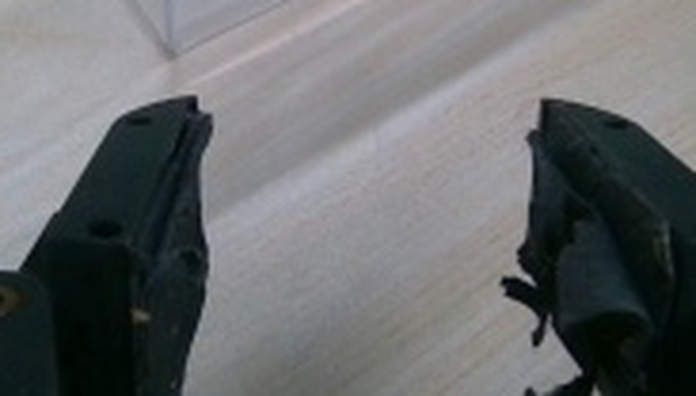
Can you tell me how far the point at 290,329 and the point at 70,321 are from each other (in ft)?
0.237

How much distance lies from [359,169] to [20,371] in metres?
0.102

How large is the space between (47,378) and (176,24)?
4.04 inches

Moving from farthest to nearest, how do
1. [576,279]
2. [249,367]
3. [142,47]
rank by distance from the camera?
[142,47] → [249,367] → [576,279]

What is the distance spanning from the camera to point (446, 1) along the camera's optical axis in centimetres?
17.8

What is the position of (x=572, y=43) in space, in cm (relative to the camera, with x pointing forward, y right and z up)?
(17.8, 4.8, 3.3)

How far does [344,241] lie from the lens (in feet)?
0.498

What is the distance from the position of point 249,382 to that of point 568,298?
67 millimetres

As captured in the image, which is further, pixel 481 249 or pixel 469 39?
pixel 469 39

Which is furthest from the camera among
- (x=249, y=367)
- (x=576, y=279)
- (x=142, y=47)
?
(x=142, y=47)

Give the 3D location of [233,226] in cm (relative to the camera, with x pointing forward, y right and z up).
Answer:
(15.0, -2.1, -0.5)

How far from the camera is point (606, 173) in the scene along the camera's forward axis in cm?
9.0

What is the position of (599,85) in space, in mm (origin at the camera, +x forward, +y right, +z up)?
(175, 52, 24)

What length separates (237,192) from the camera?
0.502ft

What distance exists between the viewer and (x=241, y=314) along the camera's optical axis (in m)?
0.144

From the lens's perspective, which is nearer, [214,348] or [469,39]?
[214,348]

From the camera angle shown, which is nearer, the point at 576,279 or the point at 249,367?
the point at 576,279

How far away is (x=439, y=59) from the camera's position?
172mm

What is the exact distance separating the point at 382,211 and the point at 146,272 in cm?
8.4

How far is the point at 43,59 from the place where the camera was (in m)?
0.159

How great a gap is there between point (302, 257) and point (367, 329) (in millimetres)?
17

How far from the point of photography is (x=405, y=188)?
0.518 feet

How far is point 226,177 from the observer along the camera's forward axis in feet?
0.505
